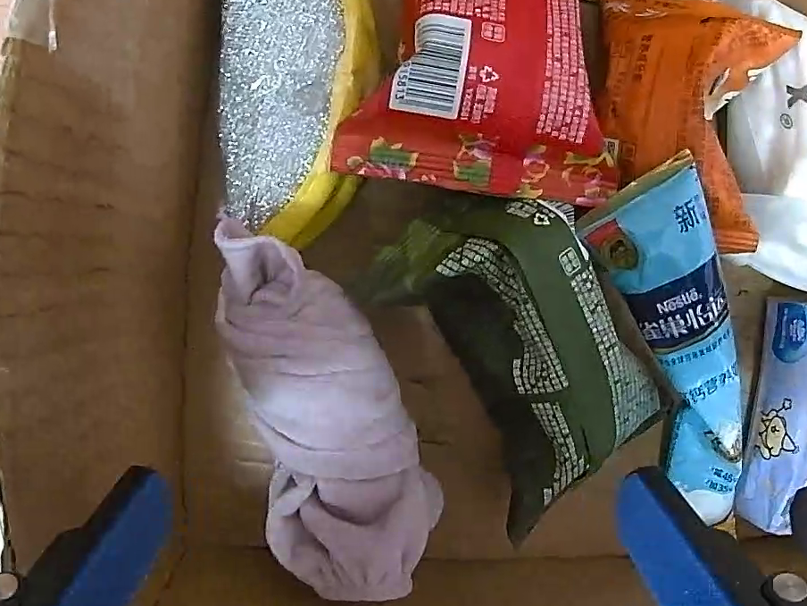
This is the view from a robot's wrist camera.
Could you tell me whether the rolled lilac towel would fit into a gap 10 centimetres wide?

Yes.

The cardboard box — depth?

11.0 centimetres.

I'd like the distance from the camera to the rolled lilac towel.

15.3 centimetres.

